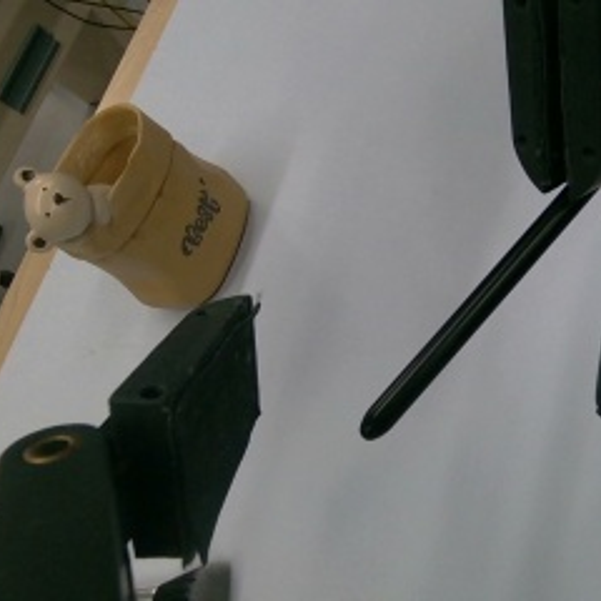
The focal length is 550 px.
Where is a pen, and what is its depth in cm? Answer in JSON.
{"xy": [469, 311], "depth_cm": 11.2}
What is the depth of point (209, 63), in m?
0.40
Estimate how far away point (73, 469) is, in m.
0.06
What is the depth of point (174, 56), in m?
0.43
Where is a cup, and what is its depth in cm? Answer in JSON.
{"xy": [148, 209], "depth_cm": 25.1}
